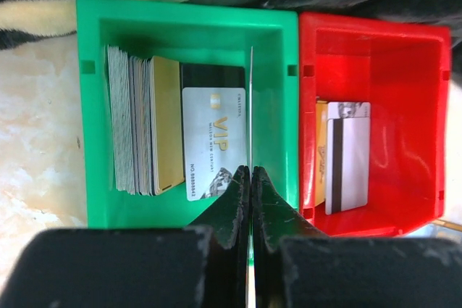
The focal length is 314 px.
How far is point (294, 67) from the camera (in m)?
0.190
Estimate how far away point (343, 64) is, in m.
0.284
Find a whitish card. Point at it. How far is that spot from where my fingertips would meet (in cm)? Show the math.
Where the fingertips would meet: pixel (252, 174), depth ~ 14.9 cm
Whitish card: pixel (347, 164), depth ~ 28.9 cm
Forward = object depth - fingertip depth = 28.9 - 14.9 = 14.0 cm
Right of the fingertips ~ 8.9 cm
Down from the fingertips ~ 0.9 cm
Total distance = sqrt(forward**2 + right**2 + down**2) = sqrt(14.0**2 + 8.9**2 + 0.9**2) = 16.6 cm
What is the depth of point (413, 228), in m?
0.248
